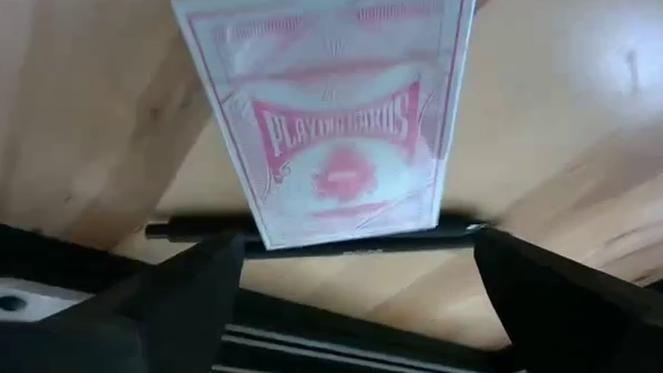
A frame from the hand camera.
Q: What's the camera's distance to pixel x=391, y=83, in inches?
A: 3.9 in.
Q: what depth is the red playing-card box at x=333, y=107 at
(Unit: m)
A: 0.101 m.
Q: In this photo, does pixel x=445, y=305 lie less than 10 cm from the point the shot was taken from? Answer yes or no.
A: No.
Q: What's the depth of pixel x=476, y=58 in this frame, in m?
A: 0.111 m.
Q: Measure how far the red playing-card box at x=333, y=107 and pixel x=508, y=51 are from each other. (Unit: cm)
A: 5.9 cm.
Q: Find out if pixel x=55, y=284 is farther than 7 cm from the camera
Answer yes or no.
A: Yes.
